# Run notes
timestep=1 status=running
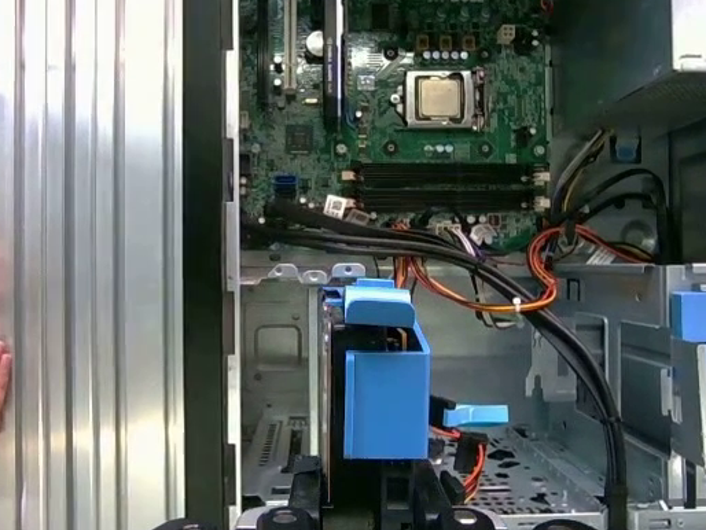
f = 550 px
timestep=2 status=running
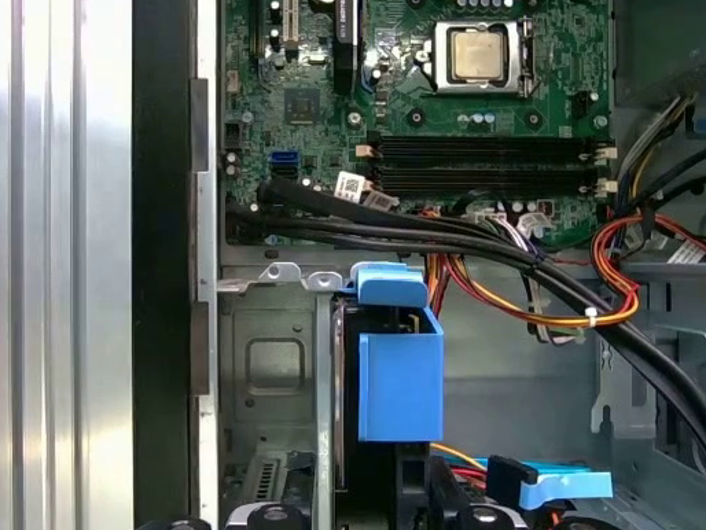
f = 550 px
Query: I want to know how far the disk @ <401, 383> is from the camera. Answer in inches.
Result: about 4.9 in
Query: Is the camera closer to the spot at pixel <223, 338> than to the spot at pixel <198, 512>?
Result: nope
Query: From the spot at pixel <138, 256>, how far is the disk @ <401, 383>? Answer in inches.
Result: about 3.9 in
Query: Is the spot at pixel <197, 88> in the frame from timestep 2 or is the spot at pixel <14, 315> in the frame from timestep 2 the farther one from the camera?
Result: the spot at pixel <14, 315> in the frame from timestep 2
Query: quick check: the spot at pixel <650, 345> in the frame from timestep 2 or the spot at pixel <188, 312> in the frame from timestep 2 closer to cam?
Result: the spot at pixel <188, 312> in the frame from timestep 2
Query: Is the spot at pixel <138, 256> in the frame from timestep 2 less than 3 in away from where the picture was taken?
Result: nope
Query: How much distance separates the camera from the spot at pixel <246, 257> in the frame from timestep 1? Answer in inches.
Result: about 16.8 in
